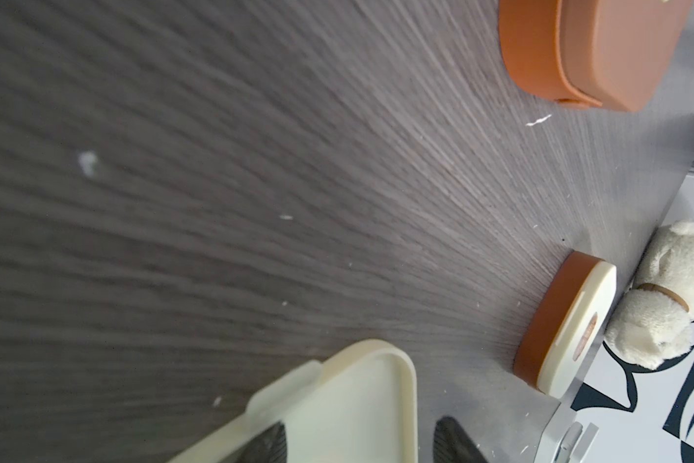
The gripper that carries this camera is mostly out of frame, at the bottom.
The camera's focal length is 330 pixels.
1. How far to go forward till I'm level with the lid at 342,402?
I'd say 1.7 cm.
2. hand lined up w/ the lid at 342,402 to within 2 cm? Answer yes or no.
yes
